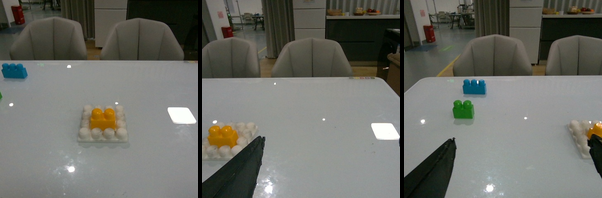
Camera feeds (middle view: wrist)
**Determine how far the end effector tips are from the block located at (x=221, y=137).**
39.9 centimetres

